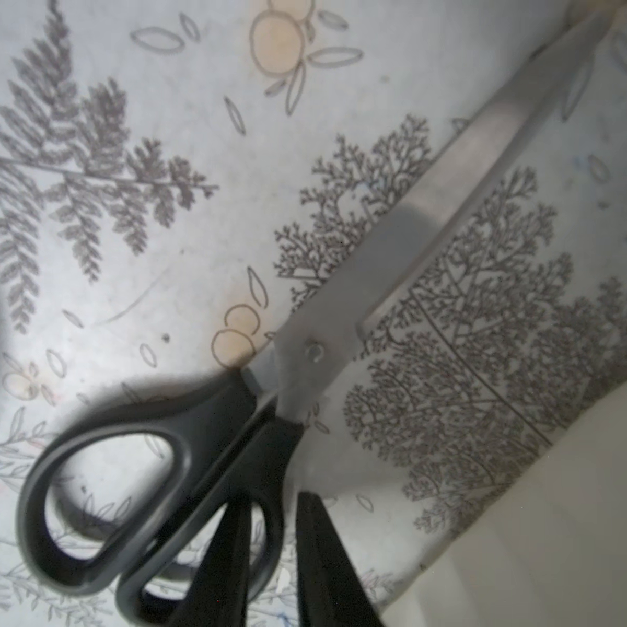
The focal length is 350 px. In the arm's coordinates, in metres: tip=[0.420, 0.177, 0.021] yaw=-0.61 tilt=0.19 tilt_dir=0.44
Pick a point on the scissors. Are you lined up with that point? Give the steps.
Scissors: at (231, 427)
Where the gripper would land: (275, 513)
Gap right in the image: about -0.011 m
Gap up in the image: about 0.026 m
Image right, in the arm's axes = (cos(yaw), sin(yaw)) = (cos(-0.61), sin(-0.61)) = (0.820, -0.573)
Image up, in the arm's axes = (-sin(yaw), cos(yaw)) = (0.573, 0.820)
Move = gap right * image right + gap up * image up = -0.011 * (0.820, -0.573) + 0.026 * (0.573, 0.820) = (0.006, 0.028) m
Goal = tip + move = (0.420, 0.177) + (0.006, 0.028) = (0.426, 0.205) m
Length of the move = sqrt(0.006^2 + 0.028^2) = 0.029 m
Lined up (within 0.02 m)? 0.029 >= 0.02, so no
